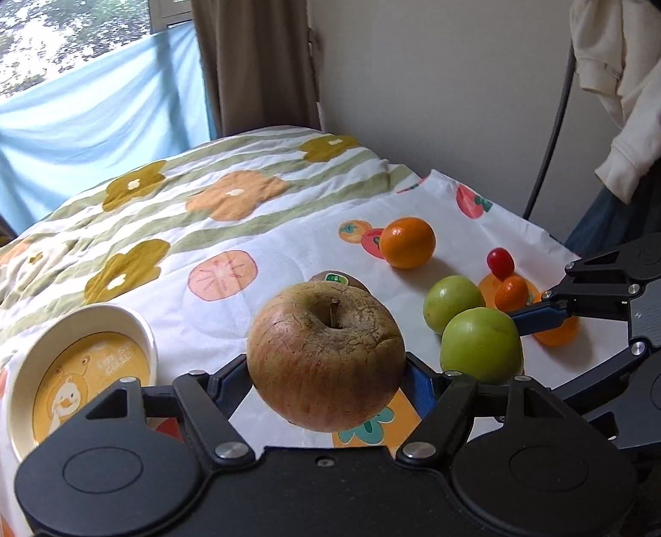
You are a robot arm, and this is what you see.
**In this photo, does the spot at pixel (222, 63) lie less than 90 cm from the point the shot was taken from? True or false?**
false

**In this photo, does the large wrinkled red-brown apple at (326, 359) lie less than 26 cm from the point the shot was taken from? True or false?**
true

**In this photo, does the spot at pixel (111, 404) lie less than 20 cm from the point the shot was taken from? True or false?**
true

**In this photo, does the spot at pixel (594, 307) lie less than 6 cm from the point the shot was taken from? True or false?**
false

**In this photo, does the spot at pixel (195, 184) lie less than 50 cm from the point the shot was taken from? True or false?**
false

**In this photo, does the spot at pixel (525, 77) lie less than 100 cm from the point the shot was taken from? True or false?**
true

